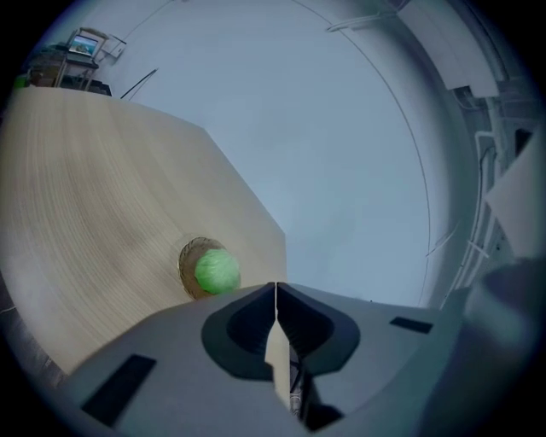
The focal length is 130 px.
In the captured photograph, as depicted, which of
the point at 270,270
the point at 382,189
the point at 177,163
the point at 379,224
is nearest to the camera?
the point at 177,163

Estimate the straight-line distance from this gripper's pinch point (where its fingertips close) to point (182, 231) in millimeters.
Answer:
268

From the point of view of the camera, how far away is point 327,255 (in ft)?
3.492

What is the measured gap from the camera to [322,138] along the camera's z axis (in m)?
0.729

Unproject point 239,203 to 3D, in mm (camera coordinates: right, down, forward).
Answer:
(-164, -73, 604)

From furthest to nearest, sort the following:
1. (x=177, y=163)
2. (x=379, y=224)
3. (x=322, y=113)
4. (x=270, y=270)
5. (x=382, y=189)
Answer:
1. (x=379, y=224)
2. (x=382, y=189)
3. (x=322, y=113)
4. (x=270, y=270)
5. (x=177, y=163)

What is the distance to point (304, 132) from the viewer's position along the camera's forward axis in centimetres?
72.1

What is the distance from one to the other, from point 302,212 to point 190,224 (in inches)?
30.00

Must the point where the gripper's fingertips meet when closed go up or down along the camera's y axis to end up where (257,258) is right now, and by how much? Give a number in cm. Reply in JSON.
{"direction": "down", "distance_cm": 9.6}

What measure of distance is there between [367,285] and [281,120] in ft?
6.056

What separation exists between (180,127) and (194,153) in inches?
7.42

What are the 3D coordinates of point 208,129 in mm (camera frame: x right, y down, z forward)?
(-443, -612, 722)

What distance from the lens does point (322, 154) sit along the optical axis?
769mm

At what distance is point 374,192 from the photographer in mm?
836

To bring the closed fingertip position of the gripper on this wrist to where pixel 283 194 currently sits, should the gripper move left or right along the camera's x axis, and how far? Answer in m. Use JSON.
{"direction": "right", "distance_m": 0.062}

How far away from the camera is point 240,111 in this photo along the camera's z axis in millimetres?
678

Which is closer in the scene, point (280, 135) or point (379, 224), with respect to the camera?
point (280, 135)

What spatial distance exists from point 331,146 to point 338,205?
41.8 cm

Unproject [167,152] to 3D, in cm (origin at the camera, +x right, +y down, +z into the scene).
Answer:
(-35.4, -22.3, 33.1)

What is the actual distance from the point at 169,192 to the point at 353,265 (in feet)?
4.721

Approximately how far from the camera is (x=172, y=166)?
327 mm

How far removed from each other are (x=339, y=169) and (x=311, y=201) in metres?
0.296

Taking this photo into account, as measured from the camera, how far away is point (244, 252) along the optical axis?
1.406 feet

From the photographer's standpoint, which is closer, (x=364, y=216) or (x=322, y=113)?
(x=322, y=113)

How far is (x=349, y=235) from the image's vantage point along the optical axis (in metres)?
0.982

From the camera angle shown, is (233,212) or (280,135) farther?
(280,135)

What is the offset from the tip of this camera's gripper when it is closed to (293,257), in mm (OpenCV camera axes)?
(168, 282, 971)
